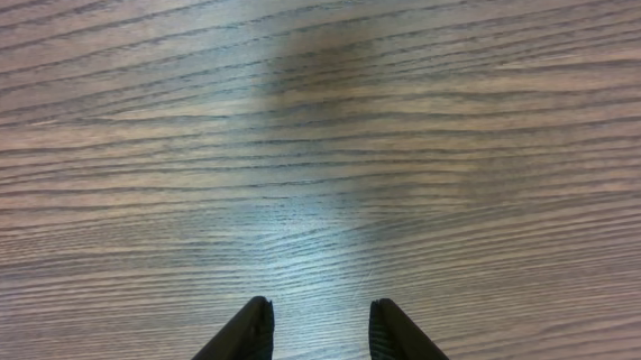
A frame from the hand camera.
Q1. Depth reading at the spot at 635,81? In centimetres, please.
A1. about 16.5 cm

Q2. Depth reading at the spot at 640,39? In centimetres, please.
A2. about 15.7 cm

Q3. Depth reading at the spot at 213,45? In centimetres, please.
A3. about 15.4 cm

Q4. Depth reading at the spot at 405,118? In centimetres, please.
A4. about 16.9 cm

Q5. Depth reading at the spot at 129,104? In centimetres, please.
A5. about 16.3 cm

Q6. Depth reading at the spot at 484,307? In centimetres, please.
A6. about 21.9 cm

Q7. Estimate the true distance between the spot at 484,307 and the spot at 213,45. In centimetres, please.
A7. about 20.8 cm

